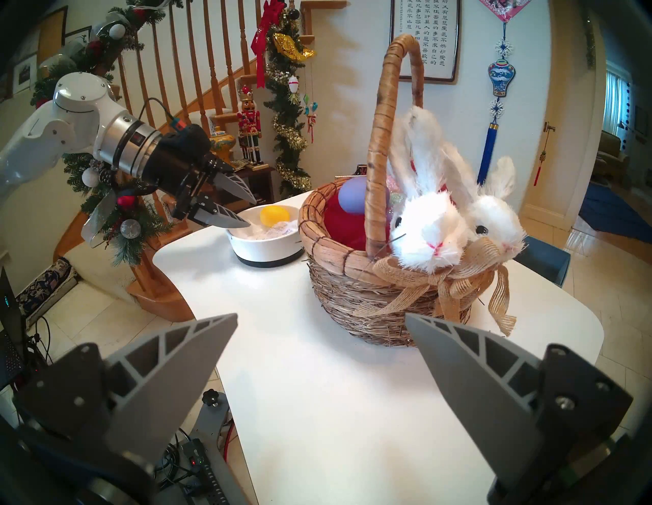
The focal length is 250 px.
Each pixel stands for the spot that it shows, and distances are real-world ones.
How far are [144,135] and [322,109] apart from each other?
1.357 meters

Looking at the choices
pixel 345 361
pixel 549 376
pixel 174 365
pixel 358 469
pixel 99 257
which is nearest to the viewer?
pixel 549 376

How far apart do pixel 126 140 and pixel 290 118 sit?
3.749 ft

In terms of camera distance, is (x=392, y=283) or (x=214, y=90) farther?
(x=214, y=90)

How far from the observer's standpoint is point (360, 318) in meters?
0.241

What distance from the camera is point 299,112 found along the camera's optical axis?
1.273 metres

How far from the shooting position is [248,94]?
1.176 m

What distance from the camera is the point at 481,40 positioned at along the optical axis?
953 mm

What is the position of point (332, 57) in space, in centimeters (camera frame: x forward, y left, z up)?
(126.7, -5.6, 106.7)

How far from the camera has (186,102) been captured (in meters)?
1.218

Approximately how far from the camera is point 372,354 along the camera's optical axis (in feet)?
0.819

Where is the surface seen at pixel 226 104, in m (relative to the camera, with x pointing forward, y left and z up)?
(1.268, 0.524, 0.791)

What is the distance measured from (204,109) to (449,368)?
158.2 cm

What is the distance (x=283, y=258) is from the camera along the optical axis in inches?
14.87

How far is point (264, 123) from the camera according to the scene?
1289 mm

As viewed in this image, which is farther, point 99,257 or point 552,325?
point 99,257

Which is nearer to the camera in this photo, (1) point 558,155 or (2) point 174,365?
(2) point 174,365

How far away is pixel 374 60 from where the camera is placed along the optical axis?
120.9cm

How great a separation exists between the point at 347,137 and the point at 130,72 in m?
1.305

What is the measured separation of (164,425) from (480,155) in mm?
1588

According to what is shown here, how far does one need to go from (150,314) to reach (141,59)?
1458 mm

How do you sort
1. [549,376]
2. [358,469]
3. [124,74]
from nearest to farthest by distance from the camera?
1. [549,376]
2. [358,469]
3. [124,74]

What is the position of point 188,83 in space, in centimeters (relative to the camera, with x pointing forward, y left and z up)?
(122.7, 74.3, 91.9)
